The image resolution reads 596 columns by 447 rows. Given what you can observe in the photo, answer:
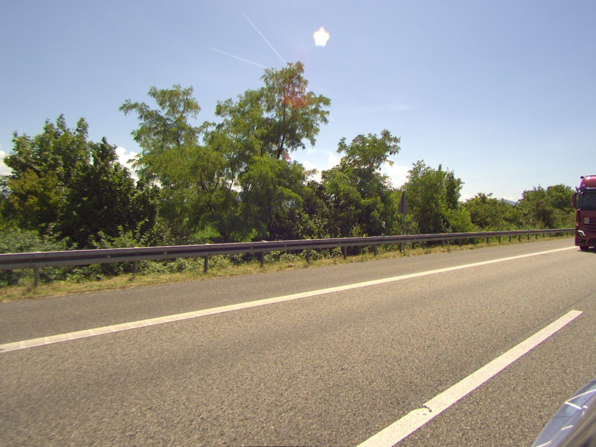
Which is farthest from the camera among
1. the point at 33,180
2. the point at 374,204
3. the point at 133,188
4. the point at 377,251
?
the point at 374,204

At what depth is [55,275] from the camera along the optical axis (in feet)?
30.7

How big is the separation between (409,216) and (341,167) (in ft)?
16.1

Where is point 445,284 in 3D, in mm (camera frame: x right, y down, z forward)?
(3375, 1339, 8676)

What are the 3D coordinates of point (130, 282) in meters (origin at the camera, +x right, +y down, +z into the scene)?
(-3.70, 1.27, 8.04)

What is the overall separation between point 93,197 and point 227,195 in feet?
20.2

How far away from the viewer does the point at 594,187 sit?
64.9 feet

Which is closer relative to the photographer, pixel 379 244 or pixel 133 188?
pixel 133 188

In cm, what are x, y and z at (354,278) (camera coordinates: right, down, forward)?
(138, 131, 927)

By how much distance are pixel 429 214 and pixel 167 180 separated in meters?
16.3

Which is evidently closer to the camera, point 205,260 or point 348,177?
point 205,260

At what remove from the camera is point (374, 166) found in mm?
22681

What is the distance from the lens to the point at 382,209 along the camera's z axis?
774 inches

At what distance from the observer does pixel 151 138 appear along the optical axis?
65.7 feet

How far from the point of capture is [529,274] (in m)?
10.3

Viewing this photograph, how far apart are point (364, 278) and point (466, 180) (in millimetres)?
27067

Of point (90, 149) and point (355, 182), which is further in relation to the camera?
point (355, 182)

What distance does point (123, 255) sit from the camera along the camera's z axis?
8.31 meters

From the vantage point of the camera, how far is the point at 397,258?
1423 centimetres

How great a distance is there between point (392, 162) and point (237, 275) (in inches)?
640

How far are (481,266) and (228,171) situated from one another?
10491 millimetres

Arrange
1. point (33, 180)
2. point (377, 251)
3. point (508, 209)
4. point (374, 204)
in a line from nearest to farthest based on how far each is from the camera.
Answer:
point (33, 180)
point (377, 251)
point (374, 204)
point (508, 209)

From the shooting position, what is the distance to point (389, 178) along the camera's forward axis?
23.5 metres
